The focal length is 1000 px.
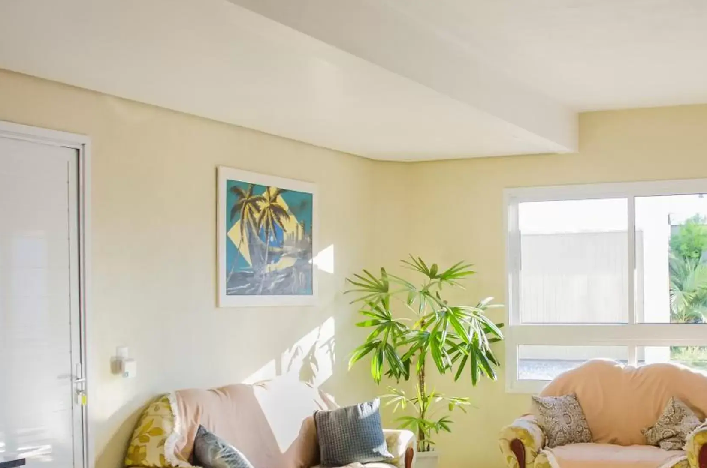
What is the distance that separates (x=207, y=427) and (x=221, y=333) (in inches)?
27.1

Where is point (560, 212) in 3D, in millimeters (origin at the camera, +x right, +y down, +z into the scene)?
(1470, -155, 7013)

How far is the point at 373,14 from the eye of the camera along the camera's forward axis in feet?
13.8

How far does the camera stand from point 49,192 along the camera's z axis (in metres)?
4.64

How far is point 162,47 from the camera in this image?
4.00 m

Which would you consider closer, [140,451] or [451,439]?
[140,451]

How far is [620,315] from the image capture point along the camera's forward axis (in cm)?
675

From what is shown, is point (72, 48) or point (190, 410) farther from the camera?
point (190, 410)

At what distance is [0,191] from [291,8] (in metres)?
1.63

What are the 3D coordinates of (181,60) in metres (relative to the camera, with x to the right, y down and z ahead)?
(-0.70, -0.71, 4.23)

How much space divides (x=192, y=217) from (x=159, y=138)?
475mm

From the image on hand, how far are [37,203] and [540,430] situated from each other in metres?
3.34

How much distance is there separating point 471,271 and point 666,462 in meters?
1.99

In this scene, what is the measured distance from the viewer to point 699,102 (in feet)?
21.0

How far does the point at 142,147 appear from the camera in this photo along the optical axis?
5.17 metres

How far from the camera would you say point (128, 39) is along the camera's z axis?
3882mm

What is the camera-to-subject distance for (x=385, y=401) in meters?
7.31

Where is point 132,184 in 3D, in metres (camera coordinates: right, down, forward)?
(-1.08, -0.24, 5.10)

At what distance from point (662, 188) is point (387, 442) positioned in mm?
2519

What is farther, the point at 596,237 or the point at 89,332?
the point at 596,237

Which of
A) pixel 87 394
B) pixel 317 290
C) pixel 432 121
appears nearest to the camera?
pixel 87 394

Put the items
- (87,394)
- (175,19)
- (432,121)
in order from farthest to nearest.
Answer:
(432,121), (87,394), (175,19)

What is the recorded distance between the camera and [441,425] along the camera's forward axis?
671 cm
